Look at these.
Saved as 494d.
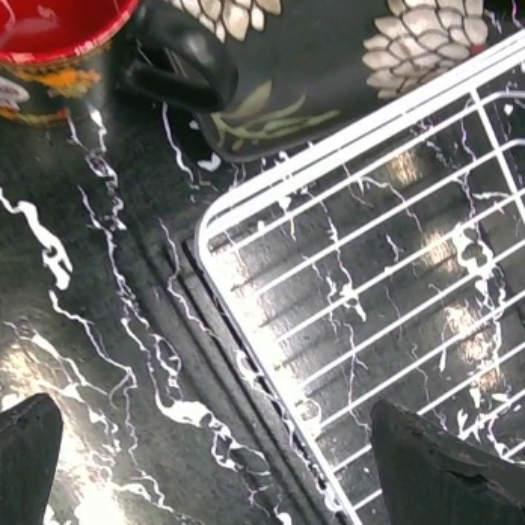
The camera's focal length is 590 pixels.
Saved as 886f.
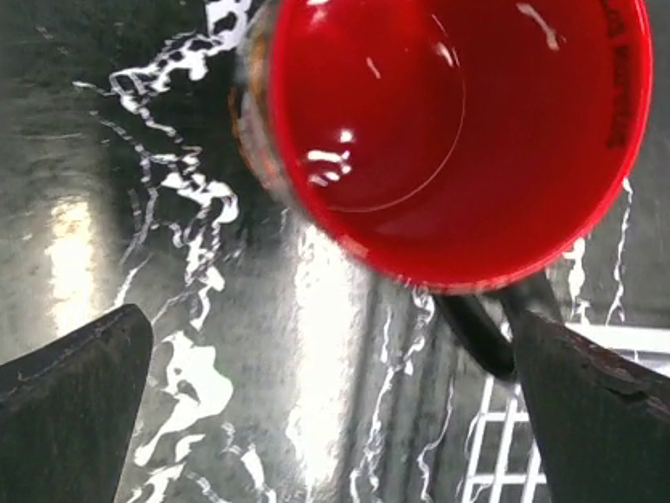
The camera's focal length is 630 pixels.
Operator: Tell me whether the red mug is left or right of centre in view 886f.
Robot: right
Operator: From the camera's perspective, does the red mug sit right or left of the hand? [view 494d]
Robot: left
